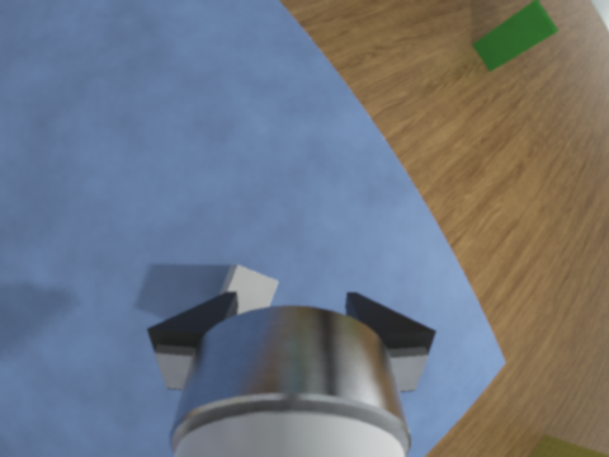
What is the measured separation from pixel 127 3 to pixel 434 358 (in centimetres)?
43.7

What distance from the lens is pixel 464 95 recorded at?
123.0cm

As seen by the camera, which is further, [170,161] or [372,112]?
[372,112]

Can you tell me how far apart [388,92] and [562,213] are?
3.587 feet

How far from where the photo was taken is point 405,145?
109.3cm

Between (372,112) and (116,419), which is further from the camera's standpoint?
(372,112)

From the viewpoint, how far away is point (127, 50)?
0.787ft

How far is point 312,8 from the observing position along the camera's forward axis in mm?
1046

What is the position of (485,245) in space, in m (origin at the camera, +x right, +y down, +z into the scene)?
(0.665, 0.062, 1.171)

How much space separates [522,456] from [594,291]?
3.175 ft

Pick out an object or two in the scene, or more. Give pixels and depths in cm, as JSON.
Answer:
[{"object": "block", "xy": [249, 288], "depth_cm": 22.2}]

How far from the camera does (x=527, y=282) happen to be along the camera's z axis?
4.084 ft

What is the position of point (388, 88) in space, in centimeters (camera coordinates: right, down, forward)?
(29.0, -47.3, 110.1)

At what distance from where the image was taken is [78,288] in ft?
0.70

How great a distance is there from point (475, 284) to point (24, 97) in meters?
1.29

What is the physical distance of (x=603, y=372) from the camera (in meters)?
1.50

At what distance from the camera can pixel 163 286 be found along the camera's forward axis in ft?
0.77
